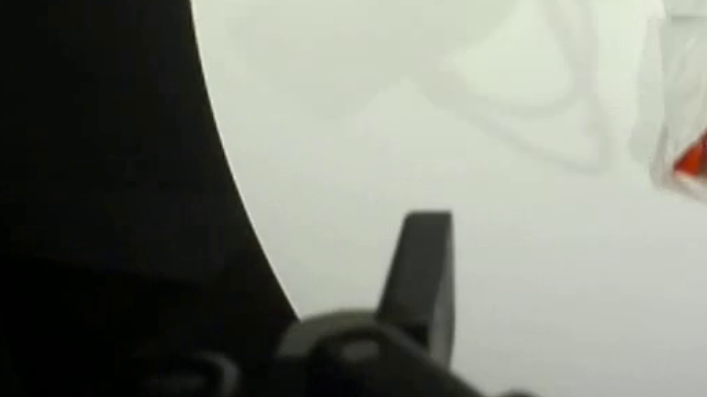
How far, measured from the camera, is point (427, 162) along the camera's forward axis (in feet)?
2.191

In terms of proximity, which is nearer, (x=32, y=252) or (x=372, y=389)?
(x=372, y=389)

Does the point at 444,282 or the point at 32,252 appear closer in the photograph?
the point at 444,282

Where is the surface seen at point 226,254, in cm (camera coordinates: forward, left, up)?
(221.5, 25.8, -11.4)

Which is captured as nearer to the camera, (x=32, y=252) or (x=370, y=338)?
(x=370, y=338)

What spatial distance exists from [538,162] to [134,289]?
194.5 cm

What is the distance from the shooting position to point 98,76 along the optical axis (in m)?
2.113

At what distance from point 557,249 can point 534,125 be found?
9.2 cm

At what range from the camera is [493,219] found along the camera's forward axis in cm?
66.3

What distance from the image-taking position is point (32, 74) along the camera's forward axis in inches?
87.15

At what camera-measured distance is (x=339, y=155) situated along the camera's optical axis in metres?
0.708

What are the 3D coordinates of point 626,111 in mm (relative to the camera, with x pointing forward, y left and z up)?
(561, -155, 49)

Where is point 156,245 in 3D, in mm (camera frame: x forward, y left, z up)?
(2320, 417, -96)

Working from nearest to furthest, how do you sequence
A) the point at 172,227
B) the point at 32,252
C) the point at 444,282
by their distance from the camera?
1. the point at 444,282
2. the point at 172,227
3. the point at 32,252

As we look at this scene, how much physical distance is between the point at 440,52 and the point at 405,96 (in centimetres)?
4.7

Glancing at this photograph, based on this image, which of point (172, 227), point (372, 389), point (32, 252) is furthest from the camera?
point (32, 252)

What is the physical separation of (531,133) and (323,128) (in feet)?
0.519

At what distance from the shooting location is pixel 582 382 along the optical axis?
2.304 ft

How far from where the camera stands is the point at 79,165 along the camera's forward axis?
7.574 feet

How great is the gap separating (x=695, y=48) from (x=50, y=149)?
2005 millimetres

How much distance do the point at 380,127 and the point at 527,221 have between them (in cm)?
11.6

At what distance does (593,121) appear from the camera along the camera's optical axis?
57.8 centimetres

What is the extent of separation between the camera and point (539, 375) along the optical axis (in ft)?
2.371
